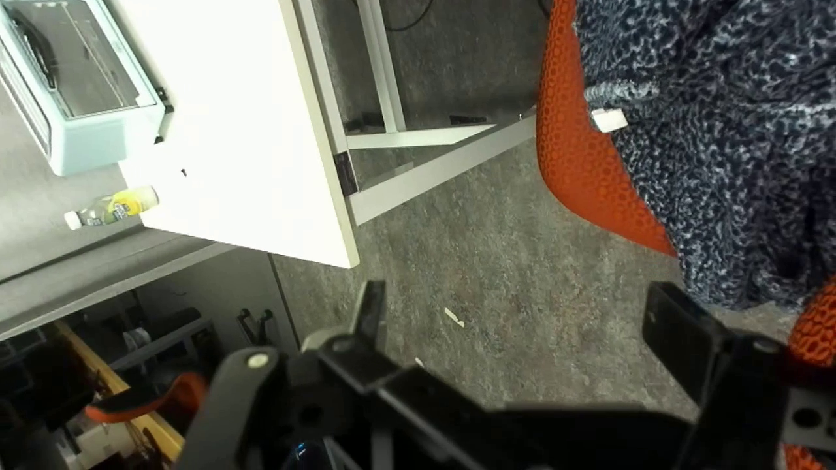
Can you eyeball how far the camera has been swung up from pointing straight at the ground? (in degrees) 49
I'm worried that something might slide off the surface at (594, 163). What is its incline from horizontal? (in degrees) 7
